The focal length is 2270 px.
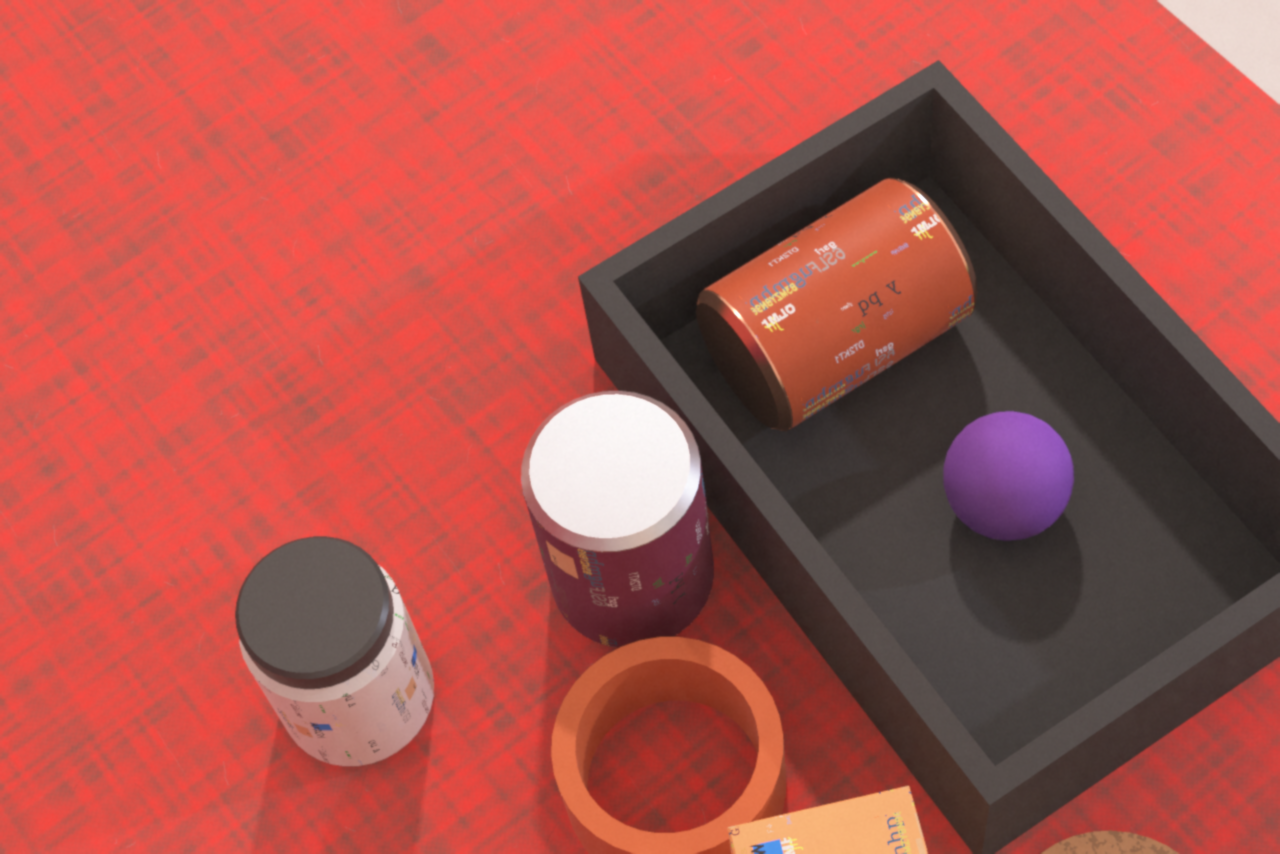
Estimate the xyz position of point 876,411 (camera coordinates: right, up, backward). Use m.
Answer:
(0.109, 0.007, -1.052)

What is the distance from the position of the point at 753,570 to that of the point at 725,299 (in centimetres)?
12.3

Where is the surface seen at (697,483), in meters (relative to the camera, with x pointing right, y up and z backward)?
(0.023, -0.023, -0.926)

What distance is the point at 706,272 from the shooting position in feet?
3.462

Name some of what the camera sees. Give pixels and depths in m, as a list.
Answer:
- can (837,303): 0.999 m

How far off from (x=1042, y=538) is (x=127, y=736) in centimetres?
41.7

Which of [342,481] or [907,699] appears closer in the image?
[907,699]

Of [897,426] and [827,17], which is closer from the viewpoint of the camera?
[897,426]

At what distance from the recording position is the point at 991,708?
979 millimetres

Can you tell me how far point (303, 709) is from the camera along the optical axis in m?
0.930

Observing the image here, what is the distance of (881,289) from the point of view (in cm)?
100.3

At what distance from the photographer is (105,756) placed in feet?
3.300

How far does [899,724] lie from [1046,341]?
218 millimetres

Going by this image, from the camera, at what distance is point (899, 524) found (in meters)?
1.023

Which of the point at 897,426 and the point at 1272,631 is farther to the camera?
the point at 897,426

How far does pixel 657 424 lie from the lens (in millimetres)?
936

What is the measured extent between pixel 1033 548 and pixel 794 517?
0.421 feet

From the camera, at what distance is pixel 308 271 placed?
1.118 m
